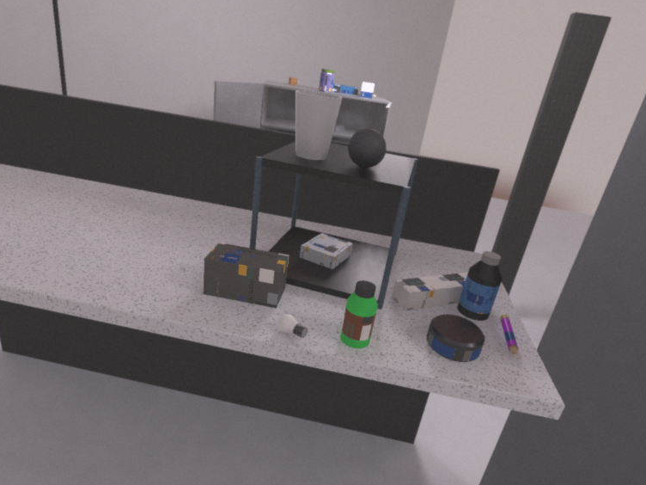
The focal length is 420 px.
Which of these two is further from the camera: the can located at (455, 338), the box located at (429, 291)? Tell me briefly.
My answer is the box.

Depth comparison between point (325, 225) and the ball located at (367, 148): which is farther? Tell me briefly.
Point (325, 225) is further.

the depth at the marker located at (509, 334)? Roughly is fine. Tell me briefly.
It's roughly 70 cm from the lens.

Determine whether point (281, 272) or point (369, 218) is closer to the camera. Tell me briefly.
Point (281, 272) is closer.

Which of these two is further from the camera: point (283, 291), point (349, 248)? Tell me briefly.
The more distant is point (349, 248).

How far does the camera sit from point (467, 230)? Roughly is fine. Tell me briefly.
It's 121 cm away.

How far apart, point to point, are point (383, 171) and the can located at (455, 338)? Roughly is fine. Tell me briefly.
30 cm

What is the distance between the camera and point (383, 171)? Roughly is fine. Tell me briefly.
It's 74 cm away.

